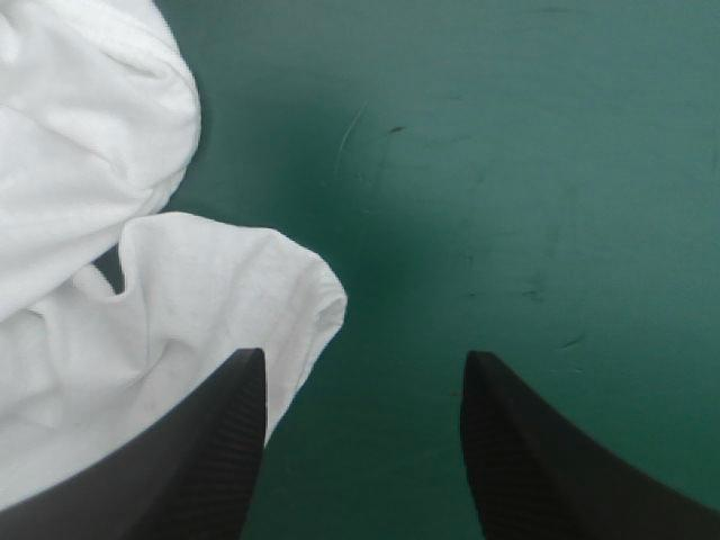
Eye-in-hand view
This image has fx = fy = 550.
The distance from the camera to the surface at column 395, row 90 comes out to 16.4 centimetres.
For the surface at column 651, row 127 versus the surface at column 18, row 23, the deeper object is the surface at column 651, row 127.
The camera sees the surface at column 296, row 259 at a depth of 16.5 centimetres.
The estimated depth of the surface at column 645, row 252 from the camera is 18.2 centimetres.
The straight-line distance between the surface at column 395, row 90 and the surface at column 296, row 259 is 5.8 centimetres.
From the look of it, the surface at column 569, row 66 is 16.8 centimetres from the camera.
